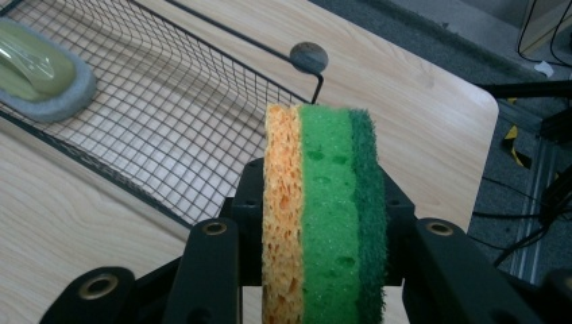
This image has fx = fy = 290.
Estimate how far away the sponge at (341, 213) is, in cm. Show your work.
Real size ≈ 2.7 cm
Opposite edges: (265, 213), (385, 213)
Size in the image = 385 − 265 = 120 px
Depth = focal length × real size ÷ size in the image = 290 × 2.7 ÷ 120 = 6.5 cm
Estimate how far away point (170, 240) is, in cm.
27.8
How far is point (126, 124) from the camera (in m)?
0.310
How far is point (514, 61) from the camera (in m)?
1.183
